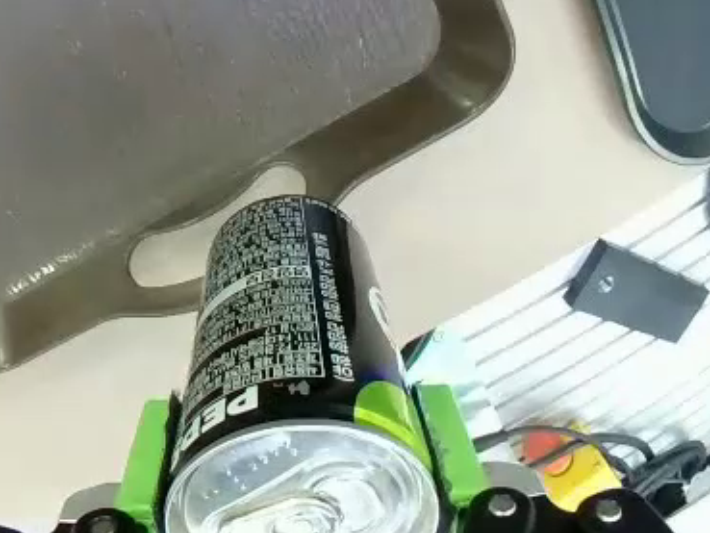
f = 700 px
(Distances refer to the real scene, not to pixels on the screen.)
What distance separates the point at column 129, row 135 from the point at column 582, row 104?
206 millimeters.

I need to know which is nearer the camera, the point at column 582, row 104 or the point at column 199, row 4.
The point at column 199, row 4.

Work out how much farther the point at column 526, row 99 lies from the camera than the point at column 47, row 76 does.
56 millimeters.

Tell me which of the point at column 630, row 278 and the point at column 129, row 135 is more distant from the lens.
The point at column 630, row 278.

